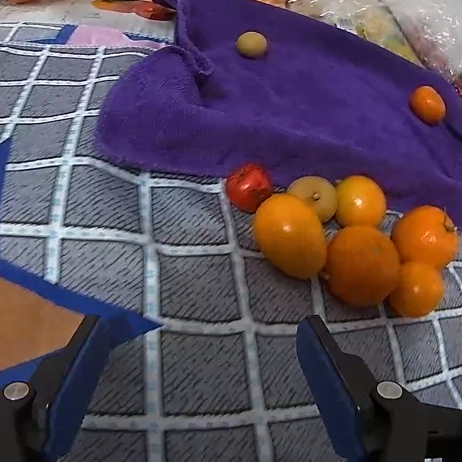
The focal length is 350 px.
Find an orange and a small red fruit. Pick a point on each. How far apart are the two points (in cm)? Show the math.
Orange: at (290, 239), depth ≈ 15.4 cm
Small red fruit: at (249, 186), depth ≈ 17.0 cm
Offset in the image plane ≈ 3.1 cm
Depth offset = 17.0 - 15.4 = 1.6 cm
Total distance = √(offset in the image plane² + depth offset²) = √(3.1² + 1.6²) = 3.5 cm
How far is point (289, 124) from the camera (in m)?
0.229
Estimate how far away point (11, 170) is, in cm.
15.6
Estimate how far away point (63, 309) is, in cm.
12.9
